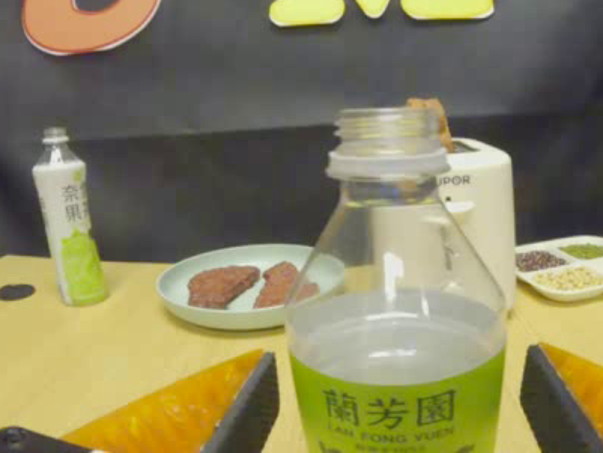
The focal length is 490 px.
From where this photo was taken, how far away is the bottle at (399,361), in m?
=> 0.118 m or so.
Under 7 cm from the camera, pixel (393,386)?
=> no
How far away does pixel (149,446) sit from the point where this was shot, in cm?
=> It's about 10.4 cm away.
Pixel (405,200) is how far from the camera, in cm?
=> Around 13.0 cm.
